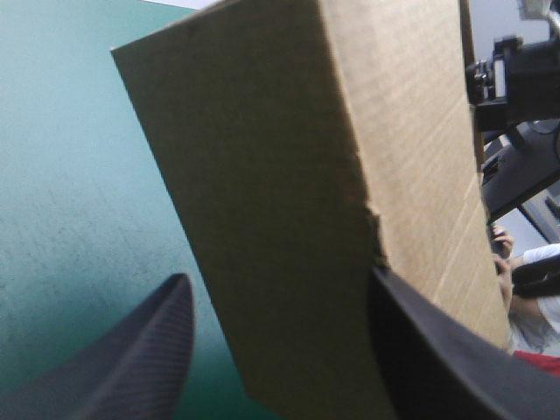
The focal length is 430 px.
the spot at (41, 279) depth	36.4cm
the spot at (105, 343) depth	8.2cm
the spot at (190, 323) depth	11.7cm
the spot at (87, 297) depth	38.0cm
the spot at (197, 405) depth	39.1cm
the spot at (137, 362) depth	7.7cm
